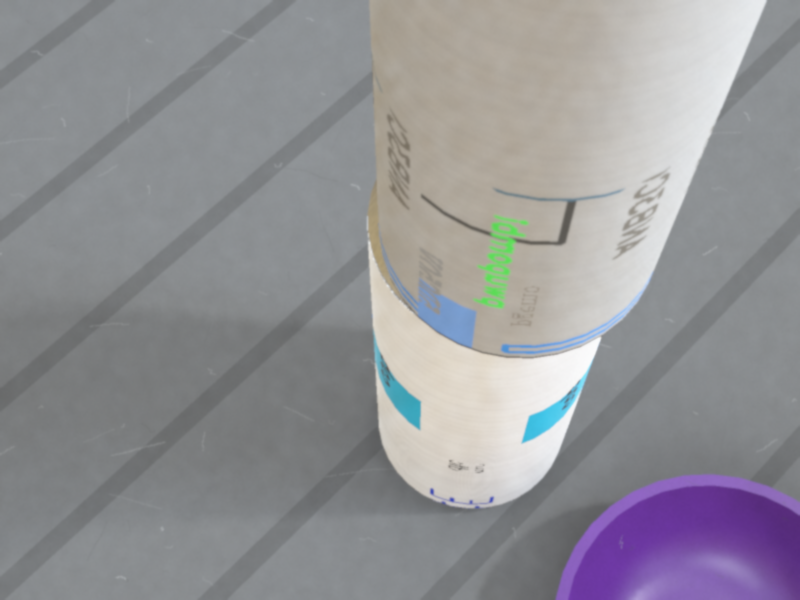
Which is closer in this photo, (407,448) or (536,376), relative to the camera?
(536,376)

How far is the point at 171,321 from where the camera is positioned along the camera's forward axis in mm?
390

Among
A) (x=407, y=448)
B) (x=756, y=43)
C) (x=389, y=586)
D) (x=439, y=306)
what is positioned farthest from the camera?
(x=756, y=43)

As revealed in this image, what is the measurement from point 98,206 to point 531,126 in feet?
0.87

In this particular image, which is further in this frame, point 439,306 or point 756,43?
point 756,43

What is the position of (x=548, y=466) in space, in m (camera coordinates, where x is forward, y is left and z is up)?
(0.360, -0.041, -0.046)

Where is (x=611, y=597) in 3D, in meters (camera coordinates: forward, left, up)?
(0.349, -0.057, -0.080)

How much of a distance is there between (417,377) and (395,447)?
69 mm

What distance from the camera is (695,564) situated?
0.35 metres

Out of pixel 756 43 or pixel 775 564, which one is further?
pixel 756 43

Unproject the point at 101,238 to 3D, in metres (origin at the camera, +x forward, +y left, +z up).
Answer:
(0.401, 0.093, 0.019)

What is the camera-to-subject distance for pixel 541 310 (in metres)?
0.22

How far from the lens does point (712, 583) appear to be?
354 millimetres

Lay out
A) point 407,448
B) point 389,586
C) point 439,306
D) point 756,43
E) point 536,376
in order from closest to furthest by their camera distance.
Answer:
point 439,306, point 536,376, point 407,448, point 389,586, point 756,43

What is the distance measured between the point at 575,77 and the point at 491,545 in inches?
9.08

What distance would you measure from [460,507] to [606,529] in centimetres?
4.4

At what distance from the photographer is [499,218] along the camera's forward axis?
18.8cm

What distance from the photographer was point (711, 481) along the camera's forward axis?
13.45 inches

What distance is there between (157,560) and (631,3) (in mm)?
262

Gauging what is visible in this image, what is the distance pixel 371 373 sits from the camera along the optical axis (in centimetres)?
38.3

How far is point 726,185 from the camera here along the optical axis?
408mm

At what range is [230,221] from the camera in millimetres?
403

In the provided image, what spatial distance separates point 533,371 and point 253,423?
0.14m
